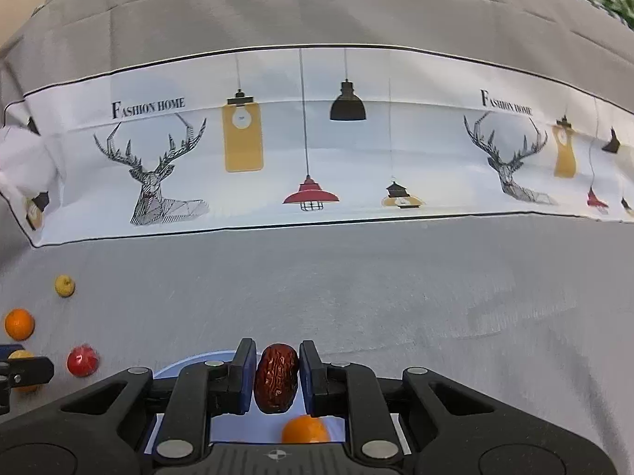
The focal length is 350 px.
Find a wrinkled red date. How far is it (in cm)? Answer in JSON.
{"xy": [275, 385], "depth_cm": 12.1}
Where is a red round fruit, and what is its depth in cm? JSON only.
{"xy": [84, 360], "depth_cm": 29.6}
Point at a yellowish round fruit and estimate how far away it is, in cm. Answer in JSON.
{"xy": [63, 284], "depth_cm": 37.8}
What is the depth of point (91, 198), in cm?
54.0
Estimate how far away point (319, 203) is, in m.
0.51
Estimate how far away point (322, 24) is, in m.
0.44
